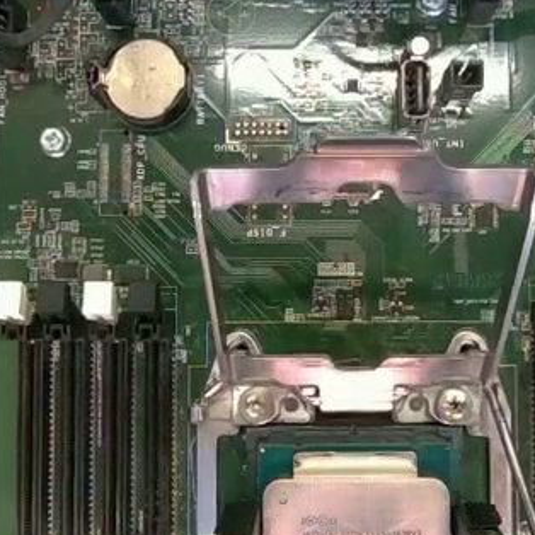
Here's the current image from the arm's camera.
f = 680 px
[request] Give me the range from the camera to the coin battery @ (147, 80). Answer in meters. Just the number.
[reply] 0.164
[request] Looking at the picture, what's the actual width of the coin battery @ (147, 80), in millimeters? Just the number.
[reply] 22
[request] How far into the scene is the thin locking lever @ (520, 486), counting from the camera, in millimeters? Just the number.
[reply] 161
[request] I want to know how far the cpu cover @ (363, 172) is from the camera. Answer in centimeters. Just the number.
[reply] 16.6
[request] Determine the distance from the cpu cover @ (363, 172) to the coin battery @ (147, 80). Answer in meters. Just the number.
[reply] 0.057
